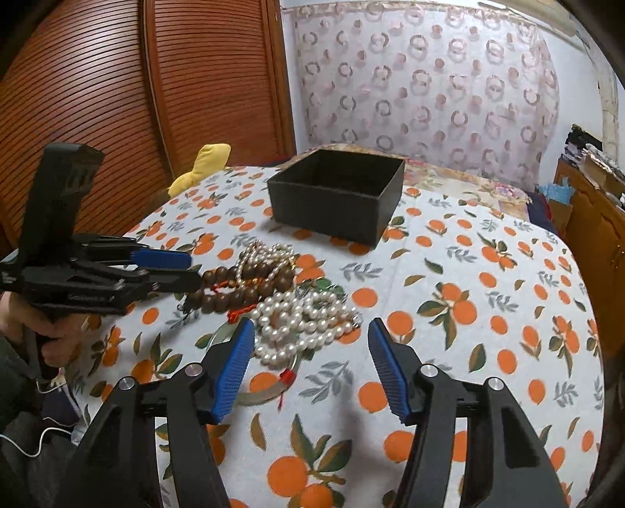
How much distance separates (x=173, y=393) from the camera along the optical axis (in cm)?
6.1

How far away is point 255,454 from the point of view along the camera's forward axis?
0.356 ft

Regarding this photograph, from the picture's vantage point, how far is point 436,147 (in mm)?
1650

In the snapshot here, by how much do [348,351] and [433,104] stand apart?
2074 millimetres

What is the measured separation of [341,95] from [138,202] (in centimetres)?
187.5

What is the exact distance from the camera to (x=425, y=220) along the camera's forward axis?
0.886 ft

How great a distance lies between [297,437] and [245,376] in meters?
0.057

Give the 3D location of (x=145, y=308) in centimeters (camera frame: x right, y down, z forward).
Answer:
(-17.2, 4.7, 20.3)

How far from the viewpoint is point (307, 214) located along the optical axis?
0.255m

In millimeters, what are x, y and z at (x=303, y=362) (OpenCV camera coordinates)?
(-5, 68, 157)

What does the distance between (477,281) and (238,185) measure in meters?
0.398

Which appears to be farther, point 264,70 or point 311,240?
point 264,70

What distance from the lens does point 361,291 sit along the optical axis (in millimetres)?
199

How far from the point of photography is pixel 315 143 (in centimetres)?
219.7

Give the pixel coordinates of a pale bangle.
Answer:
(270,391)

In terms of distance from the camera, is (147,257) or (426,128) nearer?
(147,257)

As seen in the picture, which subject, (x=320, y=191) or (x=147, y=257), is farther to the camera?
(x=320, y=191)

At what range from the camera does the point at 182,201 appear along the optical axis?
1.277ft
